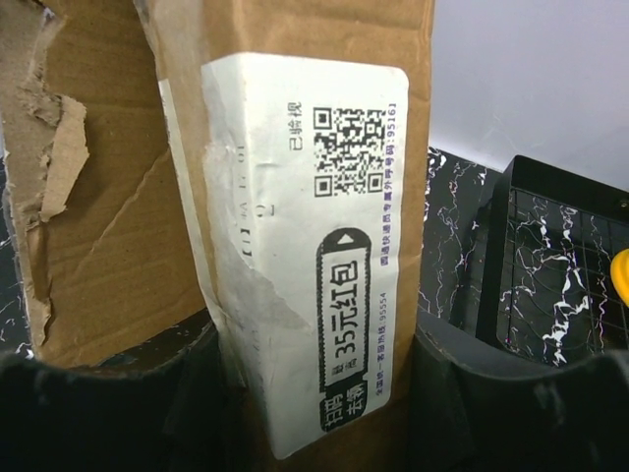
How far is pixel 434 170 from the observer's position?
22.81 inches

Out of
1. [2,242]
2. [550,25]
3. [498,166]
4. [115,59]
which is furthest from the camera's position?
[498,166]

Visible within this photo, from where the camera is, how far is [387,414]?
0.092 meters

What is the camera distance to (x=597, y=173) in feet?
1.855

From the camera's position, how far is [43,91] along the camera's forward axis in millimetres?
83

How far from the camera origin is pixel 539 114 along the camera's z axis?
1.753 feet

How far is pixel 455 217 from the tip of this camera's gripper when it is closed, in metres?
0.425

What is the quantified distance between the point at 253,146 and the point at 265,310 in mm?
28

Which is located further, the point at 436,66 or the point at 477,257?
the point at 436,66

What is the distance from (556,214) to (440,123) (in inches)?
8.56

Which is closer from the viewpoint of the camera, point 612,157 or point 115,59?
point 115,59

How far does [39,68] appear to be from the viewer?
0.266 feet

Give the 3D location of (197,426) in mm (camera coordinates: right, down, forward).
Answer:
(-25, 39, 80)

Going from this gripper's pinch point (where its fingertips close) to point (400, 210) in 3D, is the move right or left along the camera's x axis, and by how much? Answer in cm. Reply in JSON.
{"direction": "right", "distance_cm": 1.8}

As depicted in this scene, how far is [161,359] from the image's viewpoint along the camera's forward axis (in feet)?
0.252

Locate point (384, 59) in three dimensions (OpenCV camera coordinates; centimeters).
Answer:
(1.2, -3.2, 6.7)

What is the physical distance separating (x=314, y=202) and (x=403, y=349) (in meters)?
0.045

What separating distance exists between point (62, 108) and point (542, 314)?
499 mm

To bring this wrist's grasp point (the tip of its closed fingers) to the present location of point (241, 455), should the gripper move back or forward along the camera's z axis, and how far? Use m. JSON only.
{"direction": "back", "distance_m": 0.055}

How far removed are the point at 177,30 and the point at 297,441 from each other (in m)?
0.080

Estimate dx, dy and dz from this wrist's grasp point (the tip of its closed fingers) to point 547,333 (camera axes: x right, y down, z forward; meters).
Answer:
(0.263, 0.087, 0.285)

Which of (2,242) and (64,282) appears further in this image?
(2,242)

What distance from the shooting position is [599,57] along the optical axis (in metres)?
0.459

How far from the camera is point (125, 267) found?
0.106 m

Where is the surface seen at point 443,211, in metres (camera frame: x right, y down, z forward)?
(0.173, -0.039, 0.530)

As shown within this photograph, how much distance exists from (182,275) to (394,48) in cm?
8.9

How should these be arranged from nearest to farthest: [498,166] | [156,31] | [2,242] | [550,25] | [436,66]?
1. [156,31]
2. [2,242]
3. [550,25]
4. [436,66]
5. [498,166]
